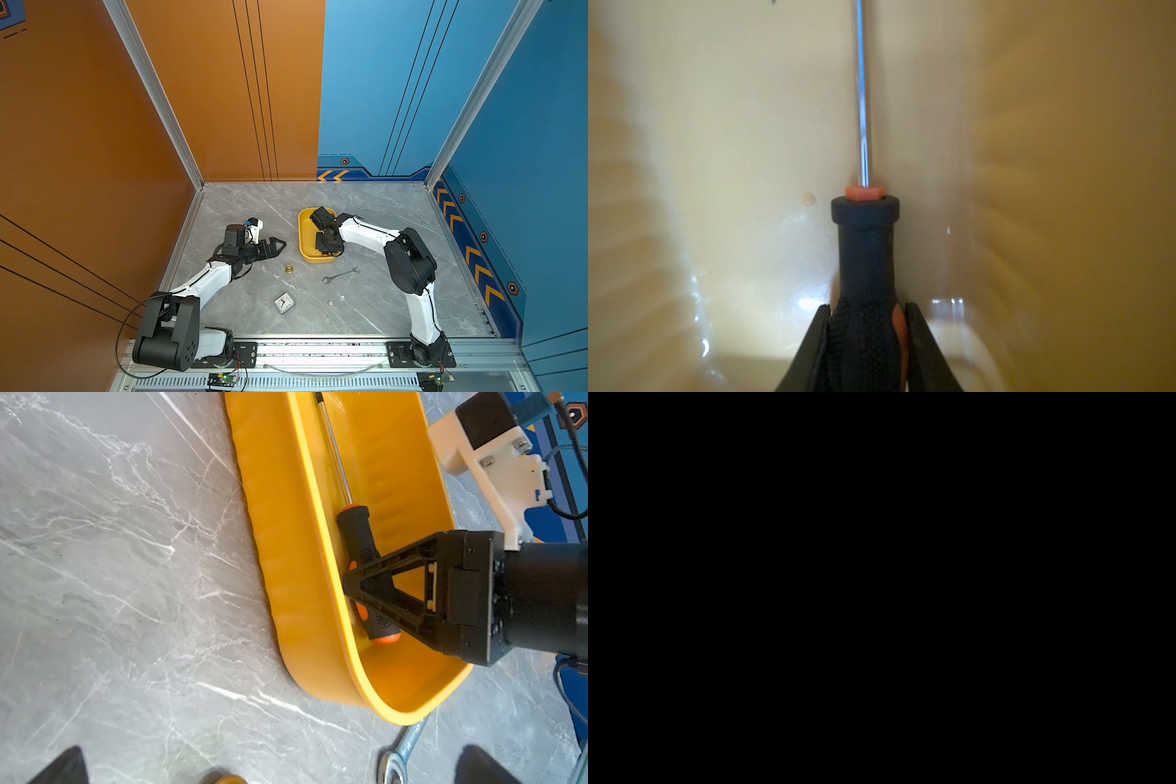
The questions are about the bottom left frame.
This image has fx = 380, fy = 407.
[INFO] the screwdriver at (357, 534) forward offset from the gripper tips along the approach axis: 20.5 cm.
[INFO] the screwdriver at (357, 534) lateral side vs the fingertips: Right.
